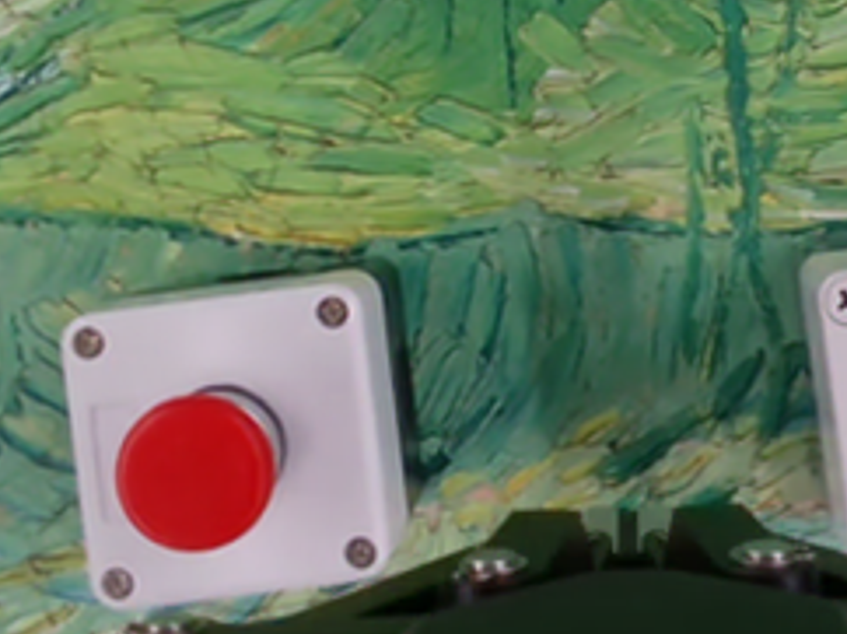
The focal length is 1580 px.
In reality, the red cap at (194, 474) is 4 cm wide.
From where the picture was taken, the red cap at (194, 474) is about 35 cm away.
